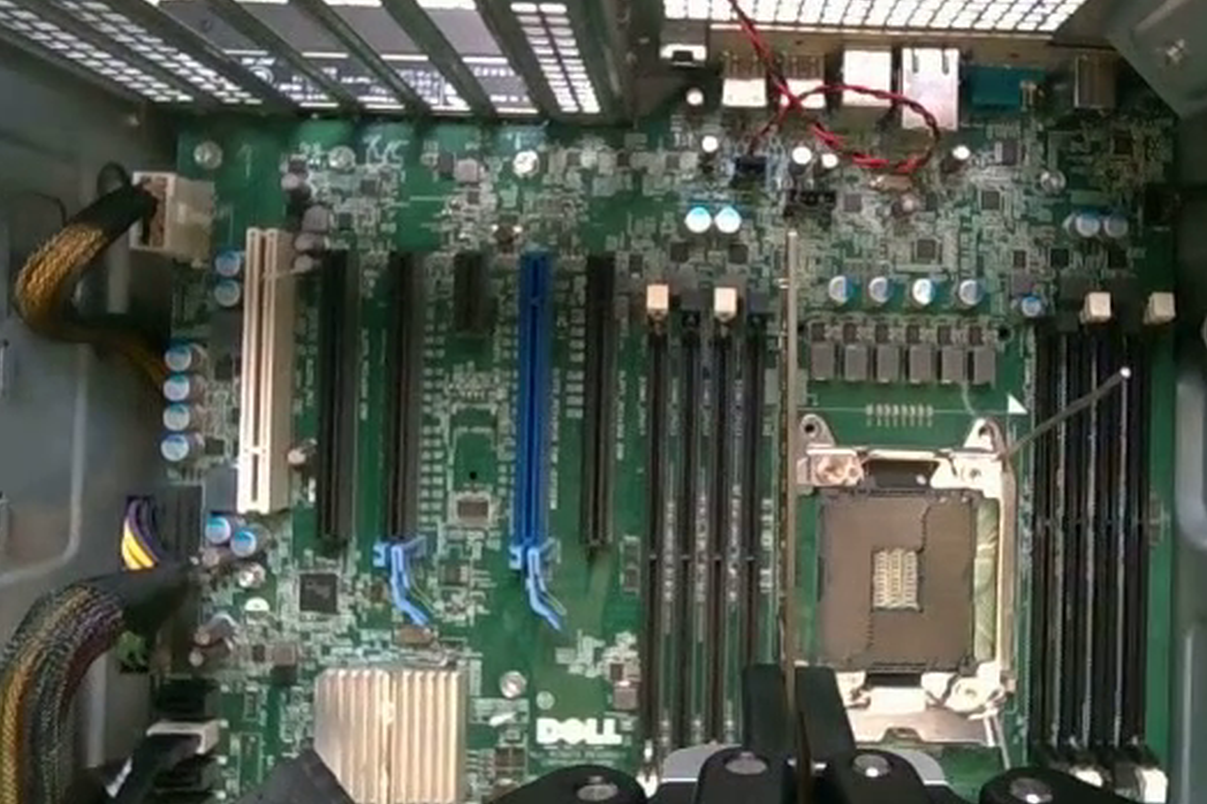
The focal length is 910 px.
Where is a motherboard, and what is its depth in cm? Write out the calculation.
Position in the image: (563, 425)
Edges: (196, 508), (1168, 473)
Size in pixels = √((1168 - 196)² + (508 - 473)²) = 973 px
Actual size ≈ 31.1 cm
Distance from the camera = focal length · actual size / size in pixels = 910 · 31.1 / 973 = 29.1 cm
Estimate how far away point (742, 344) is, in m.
0.29
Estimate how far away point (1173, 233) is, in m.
0.30
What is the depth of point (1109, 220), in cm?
29.0
